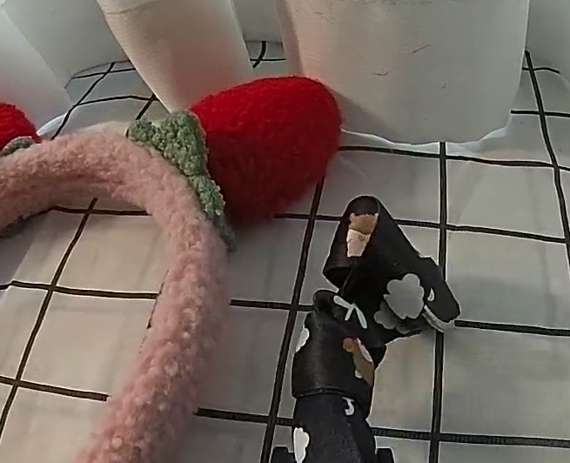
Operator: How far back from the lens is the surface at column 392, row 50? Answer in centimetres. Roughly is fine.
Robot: 18
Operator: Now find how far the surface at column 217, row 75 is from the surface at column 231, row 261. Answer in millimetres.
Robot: 87
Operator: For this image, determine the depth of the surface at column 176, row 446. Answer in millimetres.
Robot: 148
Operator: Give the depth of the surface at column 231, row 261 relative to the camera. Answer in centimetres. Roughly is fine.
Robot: 19
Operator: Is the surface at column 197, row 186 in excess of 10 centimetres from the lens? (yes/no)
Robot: Yes.
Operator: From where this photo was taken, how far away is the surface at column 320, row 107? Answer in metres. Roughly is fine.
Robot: 0.20
